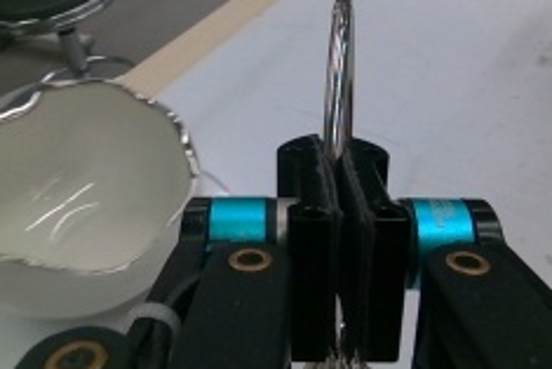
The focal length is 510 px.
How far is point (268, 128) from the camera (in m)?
0.420
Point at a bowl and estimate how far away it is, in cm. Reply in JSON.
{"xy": [64, 182], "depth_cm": 31.5}
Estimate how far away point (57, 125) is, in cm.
29.8
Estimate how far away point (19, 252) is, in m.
0.282
